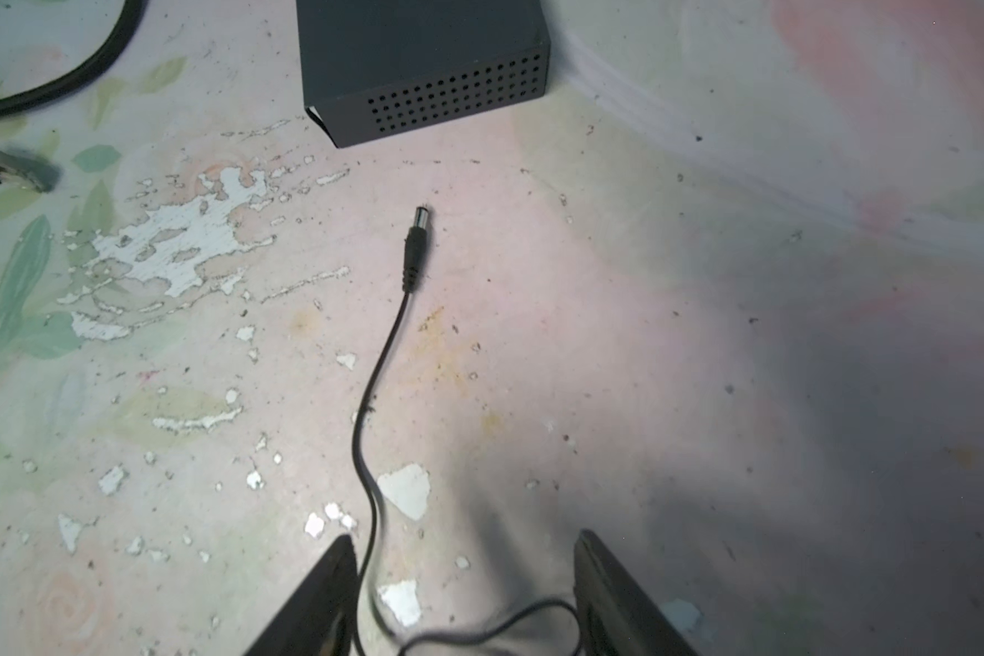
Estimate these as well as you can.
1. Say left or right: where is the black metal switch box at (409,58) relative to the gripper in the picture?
left
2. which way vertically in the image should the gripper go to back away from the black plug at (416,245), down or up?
down
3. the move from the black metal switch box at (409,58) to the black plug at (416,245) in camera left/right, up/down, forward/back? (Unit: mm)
3mm right, 72mm down, 2mm forward
